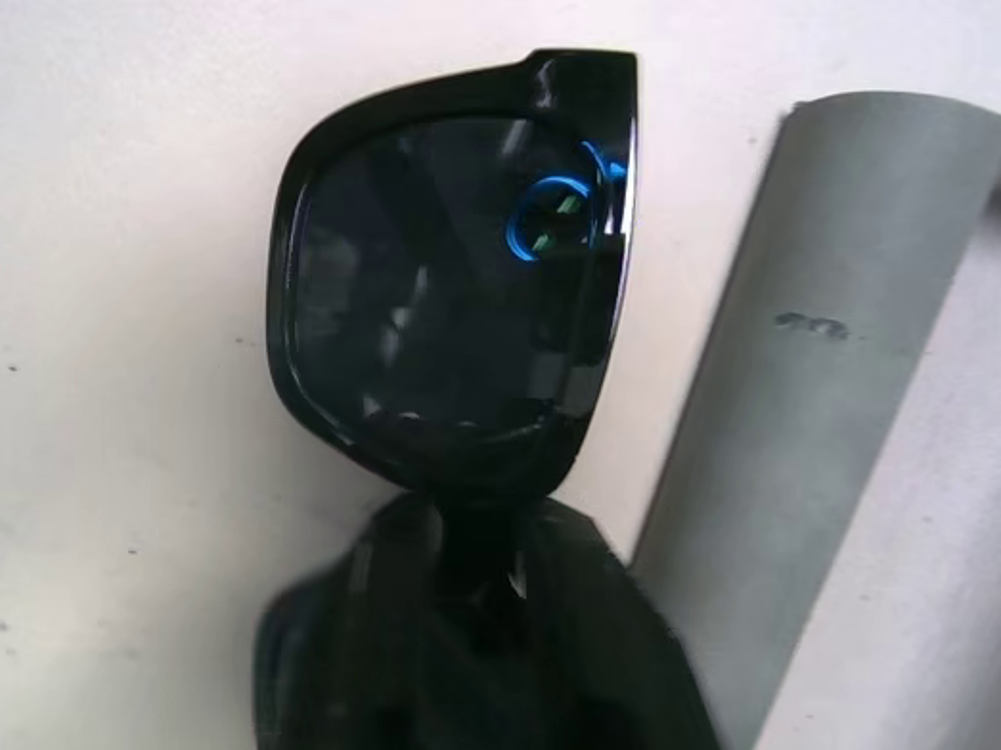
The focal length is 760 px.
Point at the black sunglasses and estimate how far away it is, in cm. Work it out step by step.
Location: (443, 287)
Edge pixels: (428, 490), (464, 73)
Apparent size = √((464 − 428)² + (490 − 73)²) = 419 px
Physical size ≈ 6.1 cm
Distance from the camera = focal length × physical size / apparent size = 760 × 6.1 / 419 = 11.1 cm
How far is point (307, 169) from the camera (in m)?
0.111
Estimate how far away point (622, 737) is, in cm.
7.4
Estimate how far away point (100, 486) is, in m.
0.123
